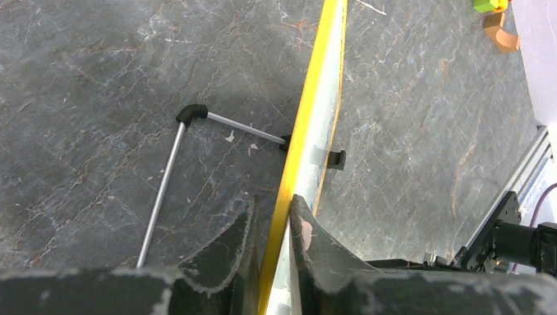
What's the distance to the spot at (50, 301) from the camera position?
1.3 in
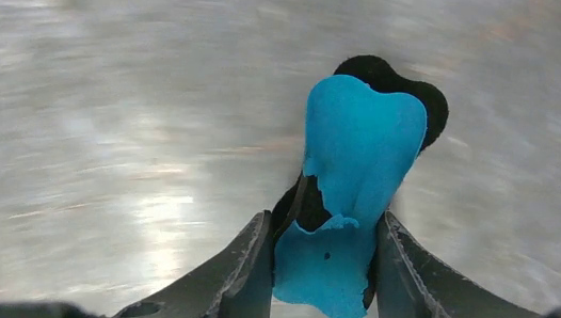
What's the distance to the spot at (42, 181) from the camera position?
7.0 in
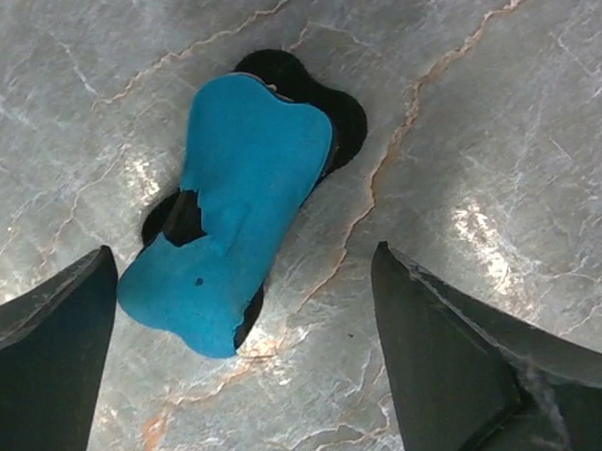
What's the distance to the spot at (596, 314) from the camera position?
6.3 in
